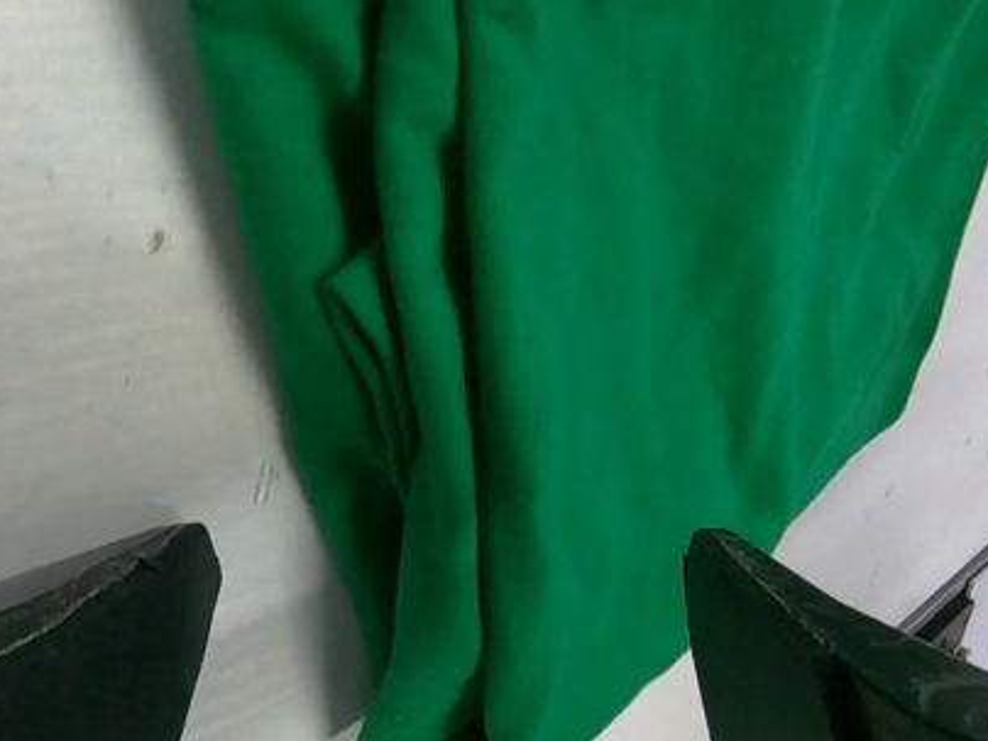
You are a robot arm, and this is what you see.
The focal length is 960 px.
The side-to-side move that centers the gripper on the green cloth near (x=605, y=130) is 3 cm right.
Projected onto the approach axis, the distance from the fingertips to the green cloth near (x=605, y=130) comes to 6 cm.
